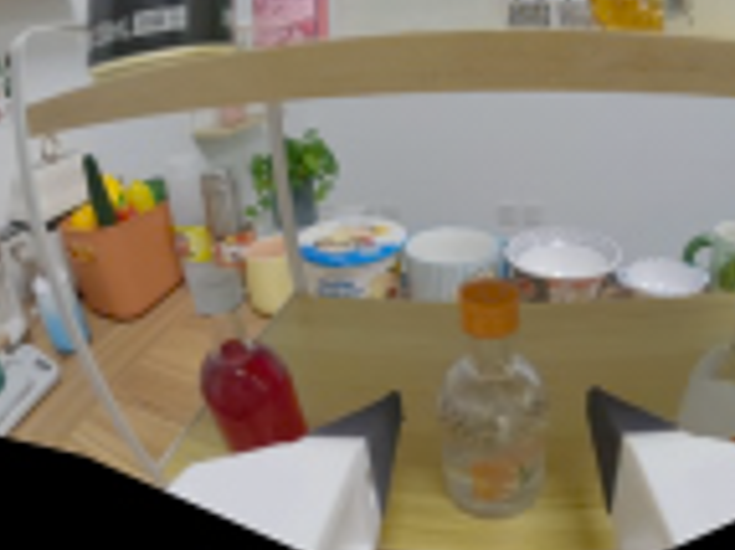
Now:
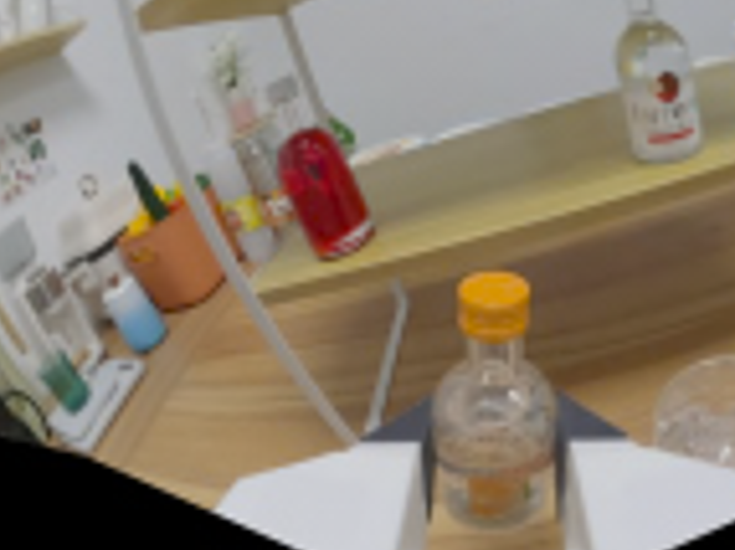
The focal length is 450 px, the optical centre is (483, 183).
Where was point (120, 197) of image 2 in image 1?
[75, 176]
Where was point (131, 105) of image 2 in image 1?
hidden
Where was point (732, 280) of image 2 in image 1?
hidden
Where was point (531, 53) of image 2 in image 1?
[541, 131]
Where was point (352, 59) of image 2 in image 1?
hidden
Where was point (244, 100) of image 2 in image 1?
hidden
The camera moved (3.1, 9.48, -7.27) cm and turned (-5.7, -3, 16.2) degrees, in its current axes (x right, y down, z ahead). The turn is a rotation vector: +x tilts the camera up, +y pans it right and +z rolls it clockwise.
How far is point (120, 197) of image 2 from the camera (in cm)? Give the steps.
In image 1: (75, 176)
Lens distortion: too large to triangulate
Depth by eye ~ 63.2 cm
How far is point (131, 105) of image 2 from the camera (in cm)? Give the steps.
In image 1: hidden, so can't triangulate
Depth by eye ~ 90.2 cm
